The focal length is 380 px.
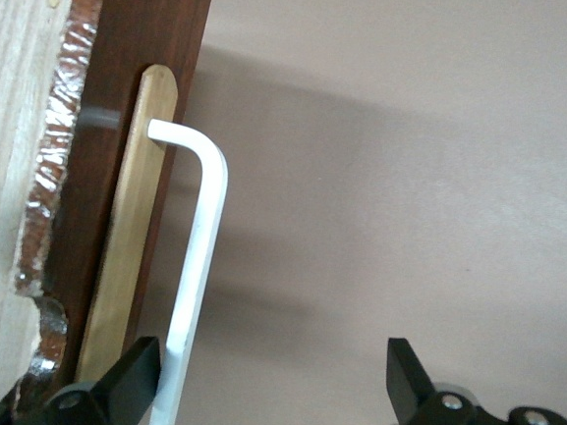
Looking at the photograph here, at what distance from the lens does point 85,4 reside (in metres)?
0.115

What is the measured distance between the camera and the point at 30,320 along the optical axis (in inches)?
6.21

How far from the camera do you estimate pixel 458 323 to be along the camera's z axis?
26.6 centimetres

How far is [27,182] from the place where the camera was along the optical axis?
164 millimetres

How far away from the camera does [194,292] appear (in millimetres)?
140

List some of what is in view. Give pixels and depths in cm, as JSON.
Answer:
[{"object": "bar", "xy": [193, 268], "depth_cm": 14.0}]

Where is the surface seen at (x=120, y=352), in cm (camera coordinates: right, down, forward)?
(-6.5, 5.6, 15.4)

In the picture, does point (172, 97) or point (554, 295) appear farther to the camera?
point (554, 295)

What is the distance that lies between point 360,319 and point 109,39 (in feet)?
0.758

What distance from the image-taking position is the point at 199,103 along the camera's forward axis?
0.969 ft

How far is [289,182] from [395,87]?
0.104m

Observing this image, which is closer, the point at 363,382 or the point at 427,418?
the point at 427,418

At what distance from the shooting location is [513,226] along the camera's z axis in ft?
0.861

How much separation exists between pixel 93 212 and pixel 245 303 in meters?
0.174

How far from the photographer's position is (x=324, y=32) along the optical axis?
0.284 meters

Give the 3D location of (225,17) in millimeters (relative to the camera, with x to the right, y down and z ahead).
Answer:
(-44, -150, 294)

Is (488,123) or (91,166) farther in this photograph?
(488,123)

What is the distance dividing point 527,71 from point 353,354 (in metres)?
0.240
